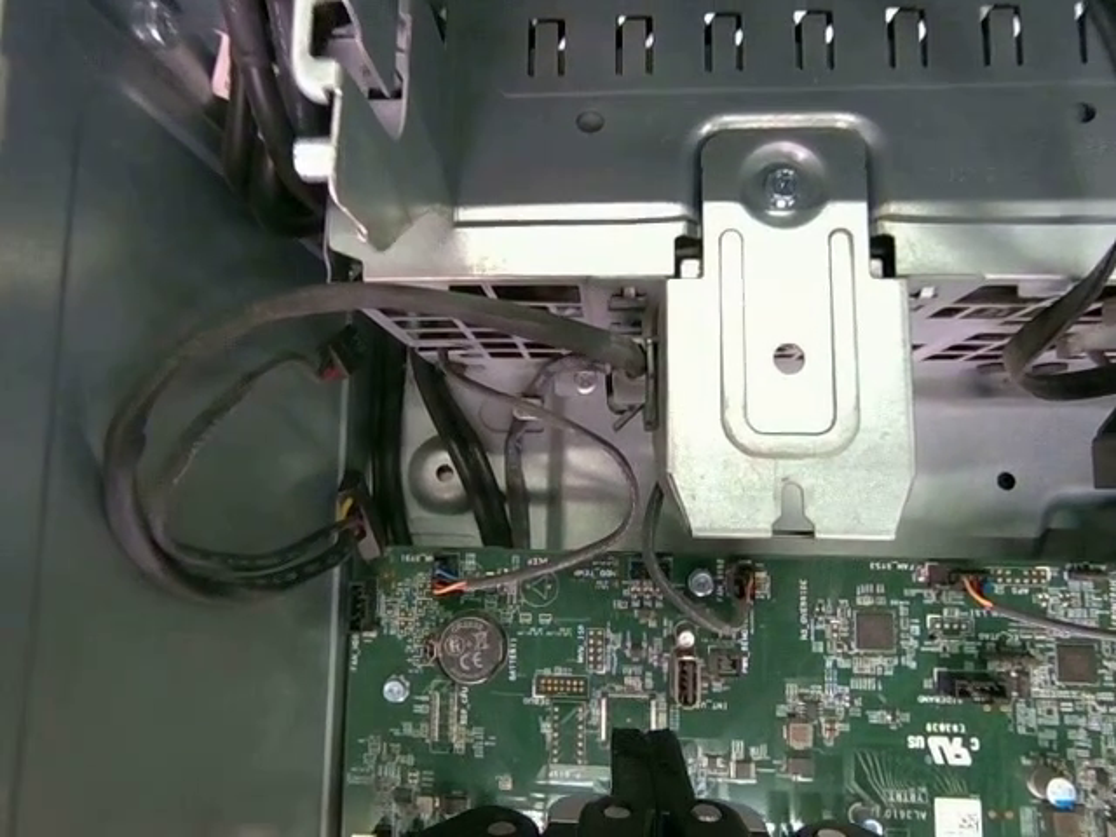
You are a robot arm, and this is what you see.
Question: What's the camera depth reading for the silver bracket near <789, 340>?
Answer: 13.6 cm

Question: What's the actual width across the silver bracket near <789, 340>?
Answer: 4.8 cm

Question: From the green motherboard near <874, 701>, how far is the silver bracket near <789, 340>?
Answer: 13.0 cm

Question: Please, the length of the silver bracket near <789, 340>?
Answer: 7.6 cm

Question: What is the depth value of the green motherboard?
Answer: 20.4 cm

